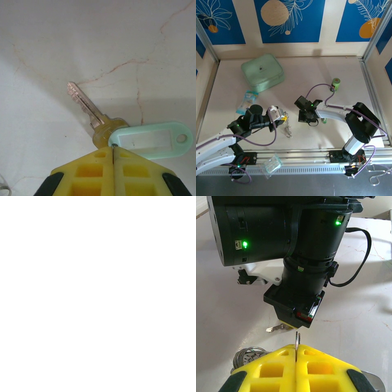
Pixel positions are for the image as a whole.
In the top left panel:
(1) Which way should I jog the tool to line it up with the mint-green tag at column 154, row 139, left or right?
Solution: right
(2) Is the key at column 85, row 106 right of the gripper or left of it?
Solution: left
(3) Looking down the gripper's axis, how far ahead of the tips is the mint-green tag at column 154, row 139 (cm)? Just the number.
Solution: 0.5
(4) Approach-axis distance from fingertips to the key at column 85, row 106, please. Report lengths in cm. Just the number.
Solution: 1.6
